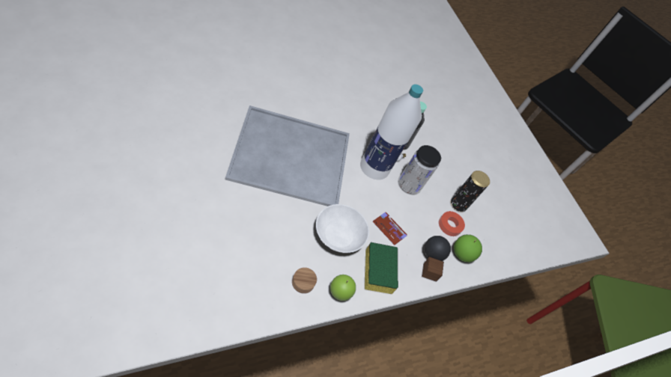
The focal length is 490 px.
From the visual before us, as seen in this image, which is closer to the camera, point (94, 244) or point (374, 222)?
point (94, 244)

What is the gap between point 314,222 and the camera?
1.244m

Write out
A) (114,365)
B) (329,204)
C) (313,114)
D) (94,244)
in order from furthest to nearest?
(313,114) > (329,204) > (94,244) > (114,365)

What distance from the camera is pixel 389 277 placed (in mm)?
1164

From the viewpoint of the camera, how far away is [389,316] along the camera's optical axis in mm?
2069

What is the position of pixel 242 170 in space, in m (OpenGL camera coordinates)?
(-0.240, 0.047, -1.273)

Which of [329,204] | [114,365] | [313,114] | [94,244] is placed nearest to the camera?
[114,365]

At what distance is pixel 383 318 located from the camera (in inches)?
80.93

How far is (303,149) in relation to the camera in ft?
4.471

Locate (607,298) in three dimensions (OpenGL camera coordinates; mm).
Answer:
(1006, -408, -1826)

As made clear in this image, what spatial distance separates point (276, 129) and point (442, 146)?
1.684 feet

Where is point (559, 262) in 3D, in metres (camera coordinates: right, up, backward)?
(0.622, -0.207, -1.375)

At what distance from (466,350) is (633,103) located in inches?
58.97

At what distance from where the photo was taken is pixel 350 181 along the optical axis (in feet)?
4.419

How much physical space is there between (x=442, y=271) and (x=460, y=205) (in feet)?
0.755

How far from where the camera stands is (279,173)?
1.298m

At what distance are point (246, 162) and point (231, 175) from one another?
56 millimetres

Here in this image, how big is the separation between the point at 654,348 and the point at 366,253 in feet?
2.091

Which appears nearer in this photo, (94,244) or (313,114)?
(94,244)

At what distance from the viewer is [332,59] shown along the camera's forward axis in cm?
161.0

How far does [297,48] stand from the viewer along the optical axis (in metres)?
1.595

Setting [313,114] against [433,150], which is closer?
[433,150]

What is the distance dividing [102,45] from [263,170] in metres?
0.597
